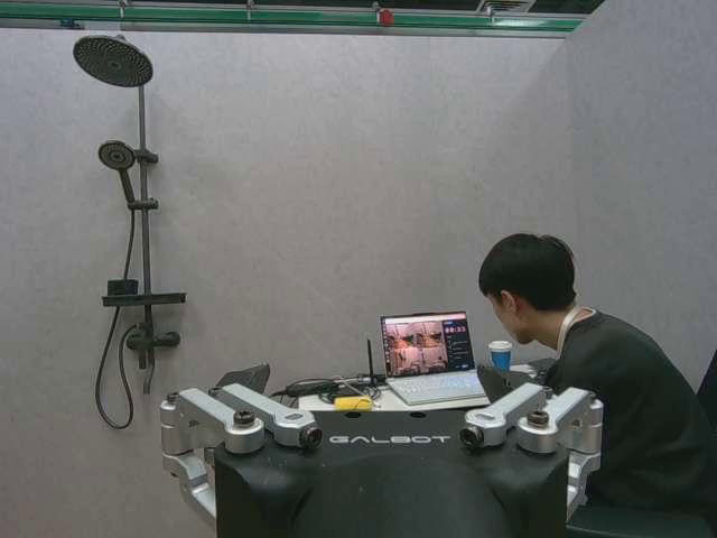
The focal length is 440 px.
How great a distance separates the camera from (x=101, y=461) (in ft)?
5.504

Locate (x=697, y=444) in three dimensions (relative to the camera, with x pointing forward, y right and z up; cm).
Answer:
(84.1, 65.8, -33.5)

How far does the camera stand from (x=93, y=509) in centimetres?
166.9

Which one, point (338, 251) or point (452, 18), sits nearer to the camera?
point (338, 251)

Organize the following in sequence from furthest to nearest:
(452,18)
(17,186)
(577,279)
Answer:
(452,18), (577,279), (17,186)

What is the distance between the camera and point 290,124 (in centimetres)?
181.1

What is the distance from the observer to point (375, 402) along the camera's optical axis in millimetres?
1391

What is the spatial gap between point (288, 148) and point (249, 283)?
57.5 centimetres

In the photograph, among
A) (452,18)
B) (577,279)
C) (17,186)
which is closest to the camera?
(17,186)

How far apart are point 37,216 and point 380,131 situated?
1.401m

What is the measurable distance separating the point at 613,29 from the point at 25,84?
89.74 inches

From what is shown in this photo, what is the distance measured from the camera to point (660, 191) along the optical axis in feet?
4.903

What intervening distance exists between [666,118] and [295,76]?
1.369 m

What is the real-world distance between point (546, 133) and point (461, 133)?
395 millimetres

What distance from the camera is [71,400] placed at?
1.670 m

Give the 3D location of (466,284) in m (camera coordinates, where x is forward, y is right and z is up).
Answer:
(1.884, 0.478, -0.056)

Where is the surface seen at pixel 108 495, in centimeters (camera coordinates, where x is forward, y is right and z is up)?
(167.7, -95.6, -87.1)

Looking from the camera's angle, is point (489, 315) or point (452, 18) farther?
point (452, 18)

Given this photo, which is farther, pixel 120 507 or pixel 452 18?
pixel 452 18

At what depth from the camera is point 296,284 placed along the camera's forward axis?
1795mm

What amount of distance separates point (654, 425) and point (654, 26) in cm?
137.7

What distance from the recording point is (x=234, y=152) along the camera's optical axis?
1780 mm

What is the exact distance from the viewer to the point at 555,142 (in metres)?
1.952
